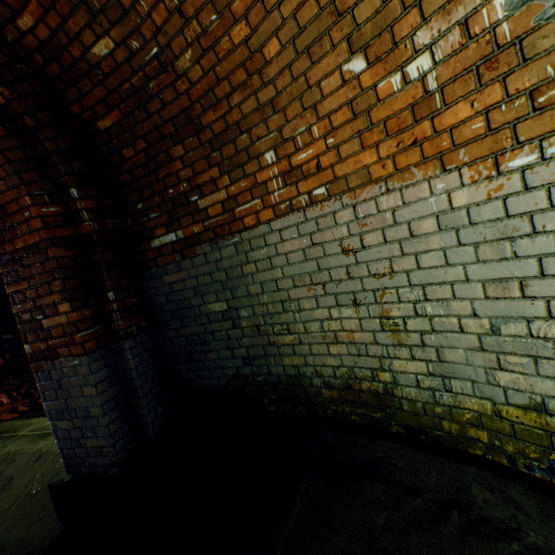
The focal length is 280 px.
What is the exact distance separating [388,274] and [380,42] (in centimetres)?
120

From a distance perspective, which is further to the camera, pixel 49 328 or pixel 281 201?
pixel 49 328

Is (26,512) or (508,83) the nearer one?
(508,83)

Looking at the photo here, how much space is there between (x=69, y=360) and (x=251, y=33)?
9.38ft

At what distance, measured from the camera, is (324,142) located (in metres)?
1.74

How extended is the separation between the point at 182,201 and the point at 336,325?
1718 mm

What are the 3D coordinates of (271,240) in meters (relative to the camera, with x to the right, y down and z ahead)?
(-0.05, -0.29, 2.18)

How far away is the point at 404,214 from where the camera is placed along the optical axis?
5.08 feet

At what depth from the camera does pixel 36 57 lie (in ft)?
7.25

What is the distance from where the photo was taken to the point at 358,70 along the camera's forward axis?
149 cm

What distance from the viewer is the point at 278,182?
2.02 m

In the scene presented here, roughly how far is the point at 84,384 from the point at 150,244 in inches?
53.7

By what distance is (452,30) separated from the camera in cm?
117

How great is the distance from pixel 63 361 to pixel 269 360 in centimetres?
180

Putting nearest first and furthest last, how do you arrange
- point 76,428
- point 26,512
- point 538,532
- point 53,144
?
point 538,532, point 53,144, point 76,428, point 26,512

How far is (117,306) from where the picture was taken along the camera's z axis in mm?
2594

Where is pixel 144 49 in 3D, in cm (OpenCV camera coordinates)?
(-97, -167, 203)

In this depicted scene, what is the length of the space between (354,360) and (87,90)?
3064mm

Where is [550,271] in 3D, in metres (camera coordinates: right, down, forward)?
(1.13, -0.02, 1.15)

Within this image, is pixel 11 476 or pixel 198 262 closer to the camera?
pixel 198 262

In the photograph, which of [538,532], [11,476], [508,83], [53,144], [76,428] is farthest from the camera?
[11,476]

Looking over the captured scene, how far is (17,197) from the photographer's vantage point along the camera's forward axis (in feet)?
7.25

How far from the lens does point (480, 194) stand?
4.15 ft
